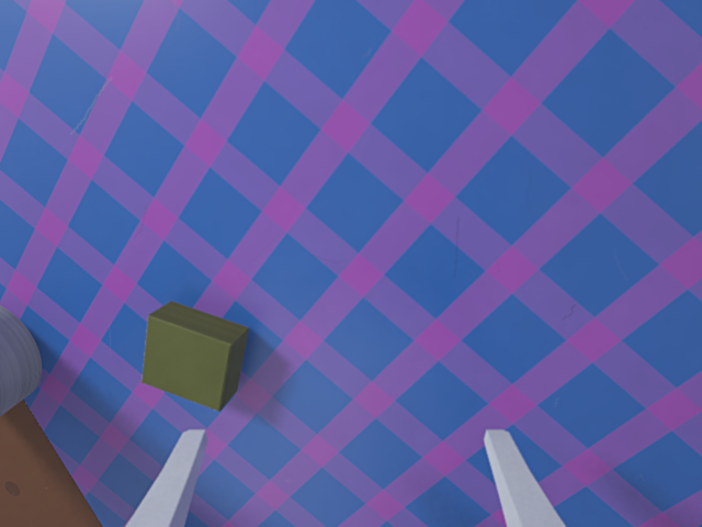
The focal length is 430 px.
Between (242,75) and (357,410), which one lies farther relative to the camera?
(357,410)

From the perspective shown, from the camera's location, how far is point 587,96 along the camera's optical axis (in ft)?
0.358

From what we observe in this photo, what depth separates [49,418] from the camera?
186 mm

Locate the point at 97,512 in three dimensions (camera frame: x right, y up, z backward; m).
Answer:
(-0.116, -0.114, -0.197)

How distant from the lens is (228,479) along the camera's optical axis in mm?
173

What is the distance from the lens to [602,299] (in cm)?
12.2

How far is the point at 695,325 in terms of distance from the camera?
119 mm

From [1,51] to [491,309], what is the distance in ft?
0.582

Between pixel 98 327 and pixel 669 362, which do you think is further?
pixel 98 327

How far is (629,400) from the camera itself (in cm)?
12.9

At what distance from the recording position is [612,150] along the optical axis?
0.365 ft

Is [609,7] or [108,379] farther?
[108,379]

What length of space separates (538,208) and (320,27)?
78mm

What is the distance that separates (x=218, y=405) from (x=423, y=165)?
0.103 meters

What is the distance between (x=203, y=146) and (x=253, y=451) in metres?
0.114

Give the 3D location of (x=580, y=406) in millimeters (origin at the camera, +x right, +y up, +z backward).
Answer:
(71, -44, -133)

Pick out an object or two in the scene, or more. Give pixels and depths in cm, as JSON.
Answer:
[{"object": "block", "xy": [193, 355], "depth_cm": 14.2}]

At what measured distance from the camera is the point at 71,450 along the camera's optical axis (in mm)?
188
